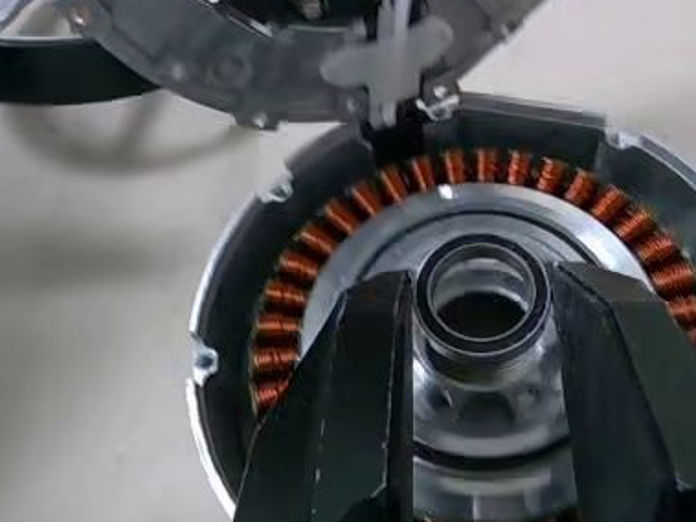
Prompt: Find the depth of pixel [52, 454]. Roughly is fine.
Response: That's 15 cm.

Prompt: Tell me the depth offset from pixel [423, 333] to pixel [63, 425]. Roughly is fine.
Response: Roughly 4 cm.

Prompt: How far off is pixel [621, 122] from pixel [109, 401]? Roughly is fine.
Response: About 13 cm, straight-line.

Prompt: Tell me the distance from the viewpoint to pixel [272, 418]. Roughly is fine.
Response: I'd estimate 7 cm.

Prompt: How far does the camera sit from pixel [621, 122]? Roughly is fine.
Response: The camera is 16 cm from pixel [621, 122].

Prompt: i need the depth for pixel [109, 401]
Roughly is fine.
Response: Its depth is about 15 cm.

